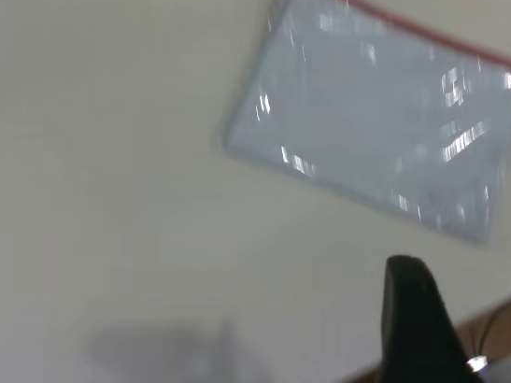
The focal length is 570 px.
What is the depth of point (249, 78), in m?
0.646
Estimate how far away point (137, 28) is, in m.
0.646
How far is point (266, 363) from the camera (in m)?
0.570
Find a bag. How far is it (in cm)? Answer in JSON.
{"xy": [386, 111], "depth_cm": 66.2}
